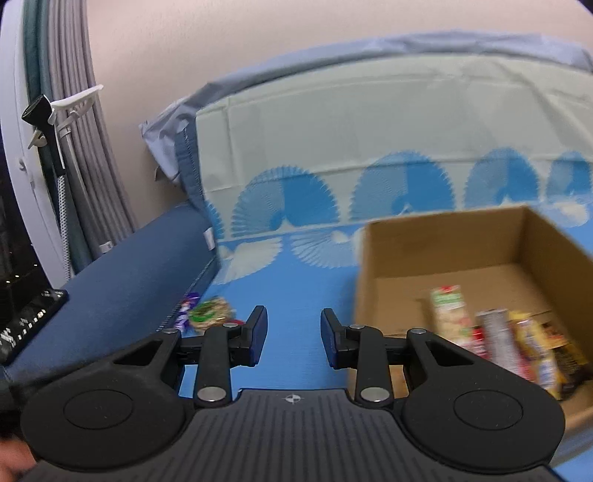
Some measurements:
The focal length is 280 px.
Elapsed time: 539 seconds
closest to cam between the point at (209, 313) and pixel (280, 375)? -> Pixel (280, 375).
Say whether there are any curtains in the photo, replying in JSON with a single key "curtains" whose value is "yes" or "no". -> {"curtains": "yes"}
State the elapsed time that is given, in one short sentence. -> The elapsed time is 539 seconds.
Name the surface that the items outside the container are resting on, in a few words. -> A blue patterned cloth or sheet
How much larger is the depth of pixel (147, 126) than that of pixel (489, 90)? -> 23.1 centimetres.
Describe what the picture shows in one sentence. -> A black two-jawed gripper faces an open cardboard box holding several packaged items, with a few more colourful items to its left and a patterned blue and pale covering behind.
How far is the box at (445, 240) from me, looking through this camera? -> 38.7 centimetres.
